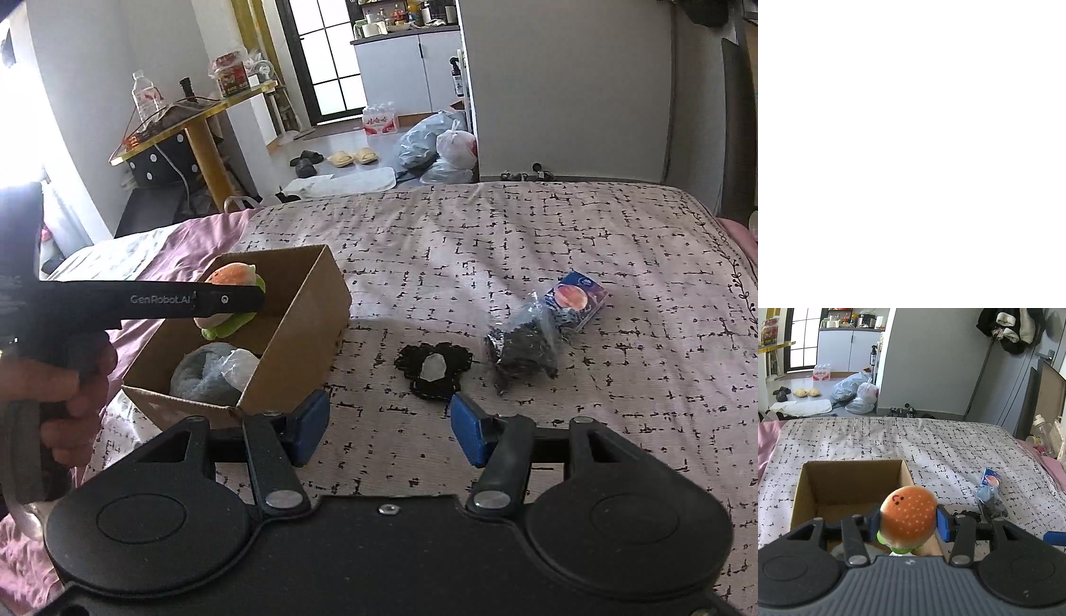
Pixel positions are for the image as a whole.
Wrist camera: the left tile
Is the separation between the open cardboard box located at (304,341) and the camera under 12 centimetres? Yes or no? no
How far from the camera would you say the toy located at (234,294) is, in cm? Roughly 21.2 centimetres from the viewpoint.
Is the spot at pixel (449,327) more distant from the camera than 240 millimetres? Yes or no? yes
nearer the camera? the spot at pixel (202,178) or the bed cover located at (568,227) Pretty sure it's the bed cover located at (568,227).
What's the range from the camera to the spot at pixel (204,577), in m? I'd estimate 0.034 metres.
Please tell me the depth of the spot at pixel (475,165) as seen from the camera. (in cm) I'd estimate 147.1 centimetres.
